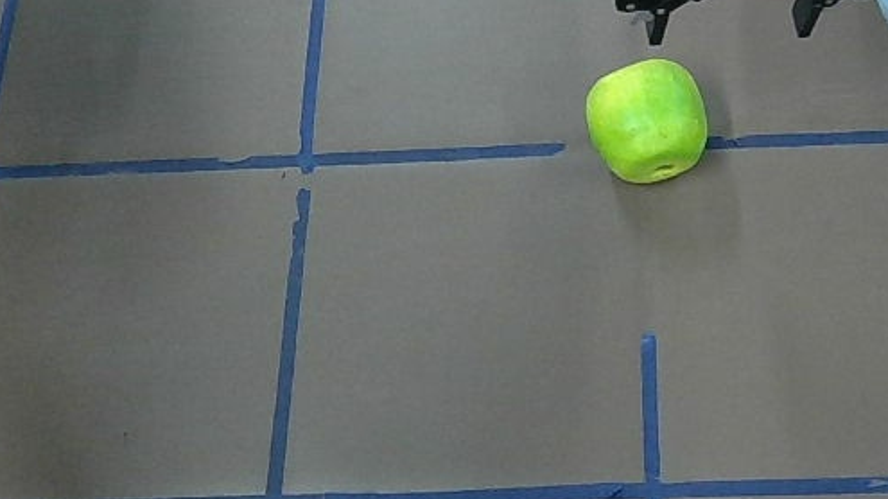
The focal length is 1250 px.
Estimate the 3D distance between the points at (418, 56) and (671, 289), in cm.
25.9
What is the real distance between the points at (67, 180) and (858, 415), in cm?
57.8
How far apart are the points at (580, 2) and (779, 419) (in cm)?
34.2
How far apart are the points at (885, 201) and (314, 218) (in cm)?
39.5
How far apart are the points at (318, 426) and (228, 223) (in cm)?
16.3
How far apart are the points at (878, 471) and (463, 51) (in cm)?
41.5
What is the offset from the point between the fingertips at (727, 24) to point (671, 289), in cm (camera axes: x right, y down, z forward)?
-3.0, 16.9, 7.9
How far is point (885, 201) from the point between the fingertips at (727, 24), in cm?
19.0
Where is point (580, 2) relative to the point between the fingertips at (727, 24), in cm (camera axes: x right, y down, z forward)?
-9.4, -3.6, 17.8
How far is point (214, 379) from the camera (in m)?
0.833
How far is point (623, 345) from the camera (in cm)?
82.7
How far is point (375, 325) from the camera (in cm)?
83.8
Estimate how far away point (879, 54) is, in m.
0.903
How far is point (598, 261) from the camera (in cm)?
85.3
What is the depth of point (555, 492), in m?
0.787
